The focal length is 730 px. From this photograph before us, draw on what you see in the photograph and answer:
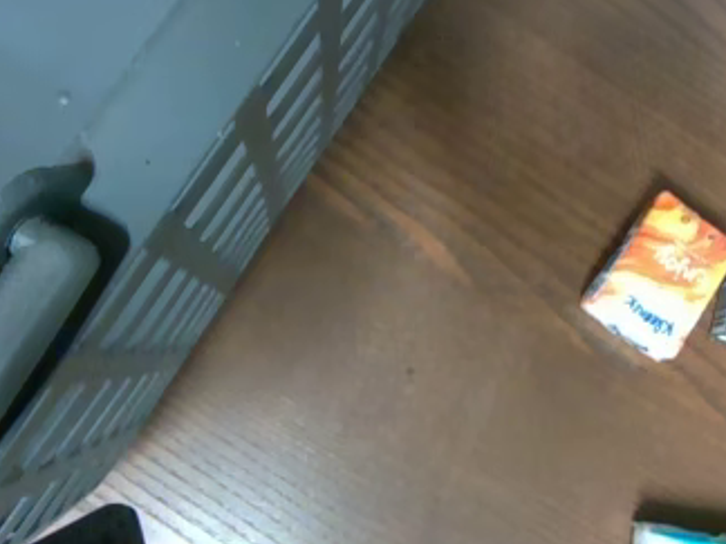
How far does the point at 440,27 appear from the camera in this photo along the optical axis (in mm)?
404

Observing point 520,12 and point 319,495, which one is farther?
point 520,12

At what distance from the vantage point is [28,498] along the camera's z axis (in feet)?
0.769

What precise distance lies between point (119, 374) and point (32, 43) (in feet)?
0.750

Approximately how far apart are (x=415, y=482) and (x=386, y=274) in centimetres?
10.7

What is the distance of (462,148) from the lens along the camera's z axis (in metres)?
0.393

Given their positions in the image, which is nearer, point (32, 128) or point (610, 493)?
point (610, 493)

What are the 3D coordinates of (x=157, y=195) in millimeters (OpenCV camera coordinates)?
(-47, -18, 184)

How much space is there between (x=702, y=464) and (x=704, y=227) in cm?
12.8

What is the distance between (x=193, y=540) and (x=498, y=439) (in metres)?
0.156

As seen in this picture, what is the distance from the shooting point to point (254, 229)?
31.1 centimetres

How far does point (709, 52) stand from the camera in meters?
0.401

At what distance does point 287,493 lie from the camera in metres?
0.367

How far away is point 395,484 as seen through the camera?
367mm

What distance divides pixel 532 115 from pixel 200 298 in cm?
20.8

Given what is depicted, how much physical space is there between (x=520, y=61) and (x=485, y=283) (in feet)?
0.418

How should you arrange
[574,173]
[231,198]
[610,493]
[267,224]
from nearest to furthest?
[231,198] → [267,224] → [610,493] → [574,173]

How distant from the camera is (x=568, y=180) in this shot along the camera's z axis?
1.279 feet

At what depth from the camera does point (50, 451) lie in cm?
22.6

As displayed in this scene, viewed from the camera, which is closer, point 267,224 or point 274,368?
point 267,224

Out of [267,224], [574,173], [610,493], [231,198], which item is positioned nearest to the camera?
[231,198]

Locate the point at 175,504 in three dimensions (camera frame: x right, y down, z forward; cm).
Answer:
(-8.8, 11.2, 36.7)

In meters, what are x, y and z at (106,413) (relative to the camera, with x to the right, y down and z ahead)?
(-0.086, 0.049, 0.268)
